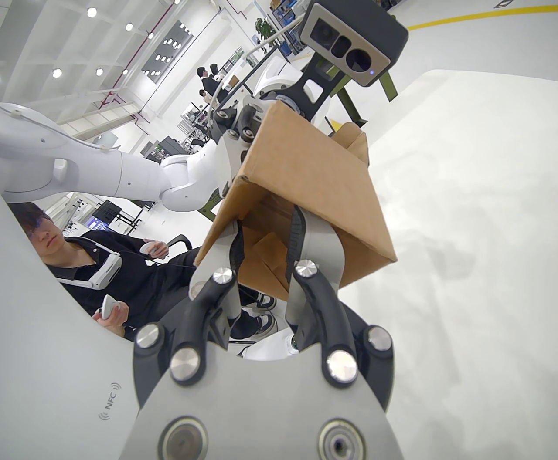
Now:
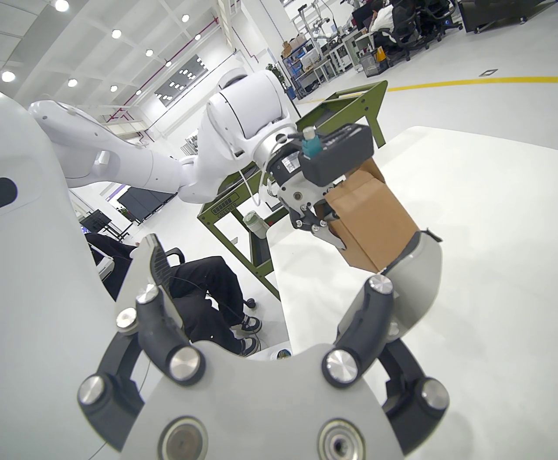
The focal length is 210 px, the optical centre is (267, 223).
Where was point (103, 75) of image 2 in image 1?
[86, 59]
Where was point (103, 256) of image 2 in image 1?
[110, 252]
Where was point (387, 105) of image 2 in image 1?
hidden
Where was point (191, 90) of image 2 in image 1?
[179, 61]
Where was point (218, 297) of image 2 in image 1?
hidden
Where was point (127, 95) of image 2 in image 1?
[114, 77]
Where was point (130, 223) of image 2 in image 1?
[140, 209]
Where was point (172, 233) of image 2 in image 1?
[182, 216]
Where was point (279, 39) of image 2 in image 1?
out of view
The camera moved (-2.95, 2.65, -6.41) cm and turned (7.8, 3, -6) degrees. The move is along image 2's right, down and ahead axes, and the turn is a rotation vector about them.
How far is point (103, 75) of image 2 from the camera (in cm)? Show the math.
Same point in image 1: (86, 59)
Lens distortion: too large to triangulate
Estimated depth ≈ 448.2 cm
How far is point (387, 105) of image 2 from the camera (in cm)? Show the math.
Same point in image 1: hidden, so can't triangulate
Estimated depth ≈ 272.6 cm
